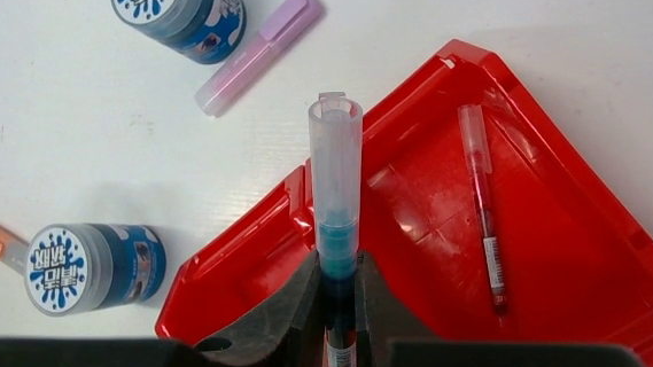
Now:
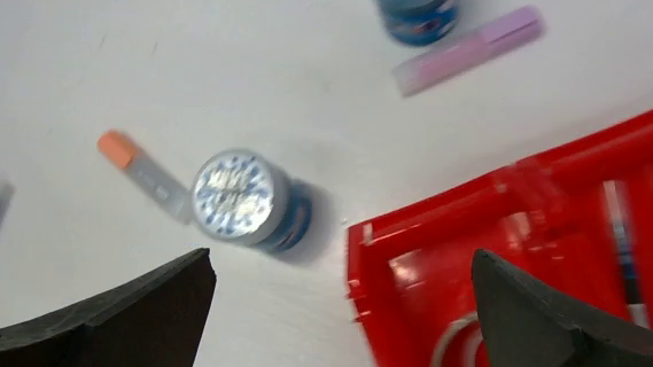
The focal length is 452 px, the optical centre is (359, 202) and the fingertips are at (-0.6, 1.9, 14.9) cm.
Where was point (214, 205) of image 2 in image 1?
[44, 284]
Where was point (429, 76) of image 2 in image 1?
[229, 91]
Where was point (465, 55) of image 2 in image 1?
[255, 60]
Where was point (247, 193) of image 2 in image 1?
[67, 265]
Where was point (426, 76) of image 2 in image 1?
[225, 92]
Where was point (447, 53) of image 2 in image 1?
[235, 64]
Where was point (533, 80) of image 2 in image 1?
[325, 64]
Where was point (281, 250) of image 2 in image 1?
[144, 298]
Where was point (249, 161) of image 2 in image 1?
[62, 234]
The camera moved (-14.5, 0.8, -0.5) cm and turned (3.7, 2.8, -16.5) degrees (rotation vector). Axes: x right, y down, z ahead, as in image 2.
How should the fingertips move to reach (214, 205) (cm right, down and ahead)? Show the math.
Same point in image 1: (44, 284)
Lens distortion: small
With the camera's turn undone = (44, 284) rotated by (-3.7, -2.8, 16.5) degrees = (-8, 217)
Shift in x = -8 - 214 = -222 px
Pixels from centre = -8 - 359 = -367 px
Depth = (focal length * move right - pixels from centre * move ahead) / shift = (452 * (-14.5) - (-367) * (-0.5)) / (-222) = (-6554 - 183.5) / (-222) = -6737.5 / (-222) = 30.3 cm
Right of the camera = (x - centre x) * depth / focal length = (214 - 359) * 30.3 / 452 = -9.7 cm
Down from the camera = (y - centre y) * depth / focal length = (205 - 202) * 30.3 / 452 = 0.2 cm
Offset = (right, down, depth) - fingertips = (-9.7, 0.2, 30.3) - (-0.6, 1.9, 14.9) = (-9.1, -1.7, 15.4) cm
Between the fingers? no
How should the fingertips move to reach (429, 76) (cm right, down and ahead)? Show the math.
Same point in image 1: (229, 91)
Lens distortion: small
With the camera's turn undone = (229, 91) rotated by (-3.7, -2.8, 16.5) degrees = (240, 85)
Shift in x = 240 - 429 = -189 px
Pixels from centre = 240 - 359 = -119 px
Depth = (focal length * move right - pixels from centre * move ahead) / shift = (452 * (-14.5) - (-119) * (-0.5)) / (-189) = (-6554 - 59.5) / (-189) = -6613.5 / (-189) = 35.0 cm
Right of the camera ≈ 5.5 cm
Down from the camera ≈ -9.9 cm
Offset = (right, down, depth) - fingertips = (5.5, -9.9, 35.0) - (-0.6, 1.9, 14.9) = (6.1, -11.8, 20.1) cm
Between the fingers? no
